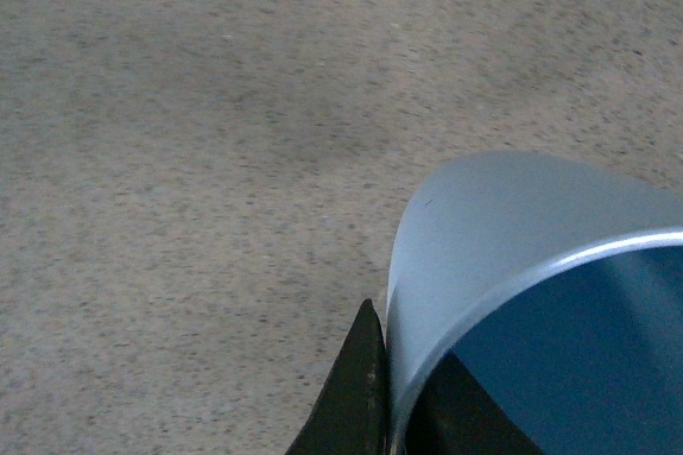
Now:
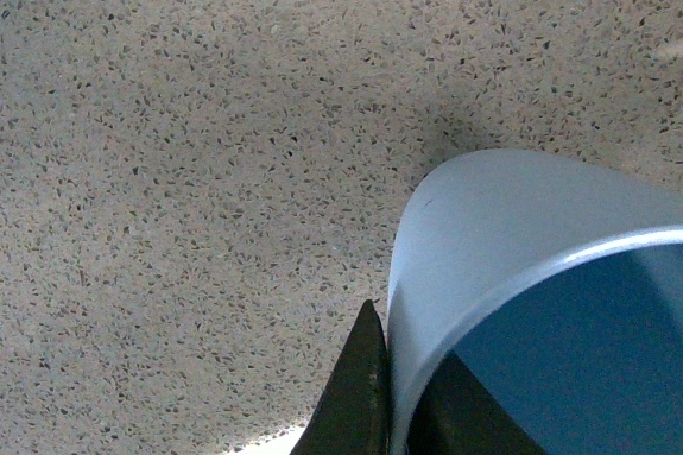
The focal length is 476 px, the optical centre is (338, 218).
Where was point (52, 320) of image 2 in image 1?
[277, 287]
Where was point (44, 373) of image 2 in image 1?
[261, 327]
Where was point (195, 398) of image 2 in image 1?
hidden
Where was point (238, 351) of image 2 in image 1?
hidden
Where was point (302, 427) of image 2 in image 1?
hidden
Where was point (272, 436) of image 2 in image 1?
hidden
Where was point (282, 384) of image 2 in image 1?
hidden
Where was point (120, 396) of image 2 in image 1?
[318, 350]
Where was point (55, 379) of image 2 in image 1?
[269, 333]
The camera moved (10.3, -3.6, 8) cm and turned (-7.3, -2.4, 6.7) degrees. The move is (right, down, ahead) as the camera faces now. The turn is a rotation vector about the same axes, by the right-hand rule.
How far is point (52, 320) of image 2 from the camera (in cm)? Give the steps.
Same point in image 1: (277, 287)
Lens distortion: small
With the camera's turn undone = (277, 287) rotated by (7.3, 2.4, -6.7) degrees = (303, 231)
Shift in x = 303 − 52 = 251 px
Pixels from centre = 303 − 338 = -35 px
Depth = (focal length × move right − pixels from centre × move ahead) ÷ shift = (476 × 10.3 − (-35) × 8) ÷ 251 = (4902.8 − (-280)) ÷ 251 = 5182.8 ÷ 251 = 20.6 cm
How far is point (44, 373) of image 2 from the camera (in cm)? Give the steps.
Same point in image 1: (261, 327)
Lens distortion: small
With the camera's turn undone = (261, 327) rotated by (7.3, 2.4, -6.7) degrees = (292, 271)
Shift in x = 292 − 44 = 248 px
Pixels from centre = 292 − 338 = -46 px
Depth = (focal length × move right − pixels from centre × move ahead) ÷ shift = (476 × 10.3 − (-46) × 8) ÷ 248 = (4902.8 − (-368)) ÷ 248 = 5270.8 ÷ 248 = 21.3 cm
